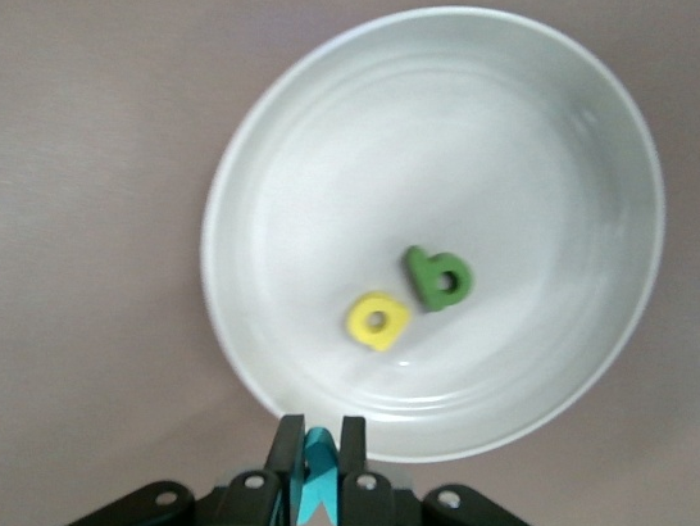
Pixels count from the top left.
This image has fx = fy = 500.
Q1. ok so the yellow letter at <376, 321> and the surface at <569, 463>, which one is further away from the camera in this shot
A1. The surface at <569, 463>.

